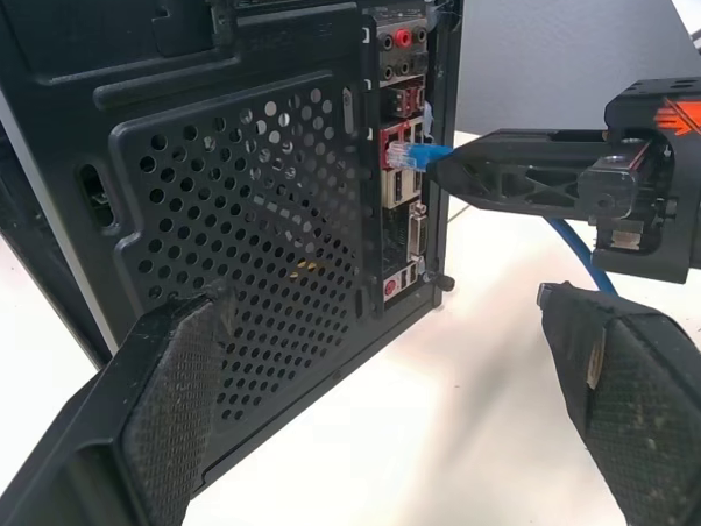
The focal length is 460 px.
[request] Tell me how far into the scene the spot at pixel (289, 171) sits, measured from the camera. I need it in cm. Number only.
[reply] 18.0
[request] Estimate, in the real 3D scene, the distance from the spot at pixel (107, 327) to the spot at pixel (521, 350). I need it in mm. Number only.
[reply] 224
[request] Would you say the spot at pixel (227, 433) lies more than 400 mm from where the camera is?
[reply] no
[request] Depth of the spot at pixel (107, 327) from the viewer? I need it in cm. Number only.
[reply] 14.8
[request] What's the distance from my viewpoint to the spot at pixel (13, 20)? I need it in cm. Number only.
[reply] 10.3
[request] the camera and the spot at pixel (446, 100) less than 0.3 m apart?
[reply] yes
